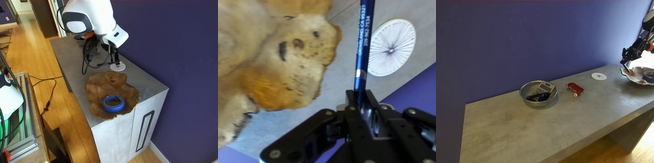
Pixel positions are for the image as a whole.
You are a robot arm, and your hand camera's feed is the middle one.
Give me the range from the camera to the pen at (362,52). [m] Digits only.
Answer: 0.136
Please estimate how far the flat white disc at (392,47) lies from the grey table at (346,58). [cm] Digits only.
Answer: 8.7
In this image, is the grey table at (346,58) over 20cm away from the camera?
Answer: Yes
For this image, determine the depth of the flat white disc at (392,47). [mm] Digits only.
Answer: 296
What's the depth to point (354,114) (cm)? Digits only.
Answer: 11.9
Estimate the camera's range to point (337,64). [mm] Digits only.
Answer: 280
